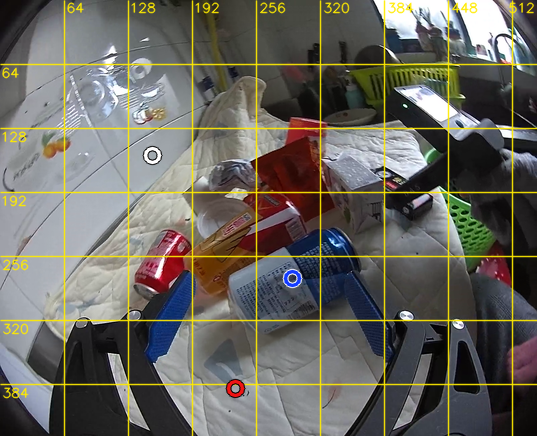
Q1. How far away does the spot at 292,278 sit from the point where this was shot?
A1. 157 mm

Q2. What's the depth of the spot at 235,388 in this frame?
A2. 140 mm

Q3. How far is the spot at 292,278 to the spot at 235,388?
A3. 123 mm

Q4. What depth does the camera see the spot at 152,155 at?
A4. 410 mm

